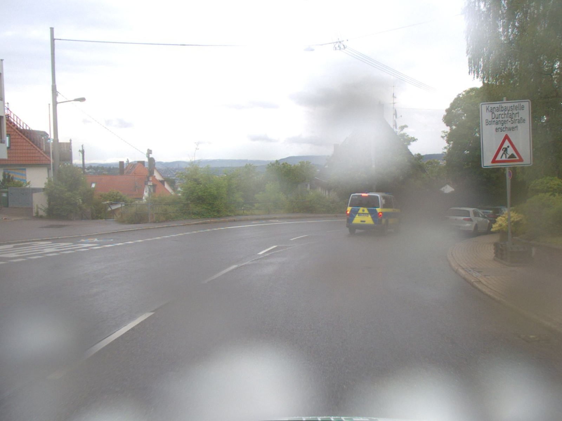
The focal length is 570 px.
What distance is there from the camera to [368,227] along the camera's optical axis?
87.1 feet

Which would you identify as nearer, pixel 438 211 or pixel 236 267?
pixel 236 267

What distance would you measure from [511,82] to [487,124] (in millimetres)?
21971

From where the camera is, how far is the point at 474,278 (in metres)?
11.9

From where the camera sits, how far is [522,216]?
2153 cm

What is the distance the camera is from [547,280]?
35.8 feet

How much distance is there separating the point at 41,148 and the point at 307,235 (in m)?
38.2

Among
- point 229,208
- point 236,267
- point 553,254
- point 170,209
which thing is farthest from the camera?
point 229,208

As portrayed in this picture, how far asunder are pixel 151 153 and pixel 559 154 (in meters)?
21.8

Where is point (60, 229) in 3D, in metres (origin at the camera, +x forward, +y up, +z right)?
(26.10, -0.82, -9.98)

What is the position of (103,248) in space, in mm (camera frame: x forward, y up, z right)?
(17954, -1125, -5551)

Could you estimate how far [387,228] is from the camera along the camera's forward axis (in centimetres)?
2688

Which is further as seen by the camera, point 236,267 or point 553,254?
point 236,267

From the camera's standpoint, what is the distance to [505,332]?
23.3 feet

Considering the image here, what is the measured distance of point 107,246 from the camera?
18698mm

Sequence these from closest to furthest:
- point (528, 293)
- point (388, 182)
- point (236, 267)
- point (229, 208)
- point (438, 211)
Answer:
point (528, 293) < point (236, 267) < point (229, 208) < point (388, 182) < point (438, 211)

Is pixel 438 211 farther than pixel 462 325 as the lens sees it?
Yes

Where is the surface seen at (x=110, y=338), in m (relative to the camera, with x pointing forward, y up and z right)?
(6.48, -1.38, -1.91)

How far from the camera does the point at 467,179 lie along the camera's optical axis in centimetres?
6132

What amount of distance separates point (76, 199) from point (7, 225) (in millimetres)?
4806

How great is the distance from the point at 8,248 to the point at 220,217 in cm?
1646

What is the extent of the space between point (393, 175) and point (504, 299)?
125 feet

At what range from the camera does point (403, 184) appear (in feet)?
162
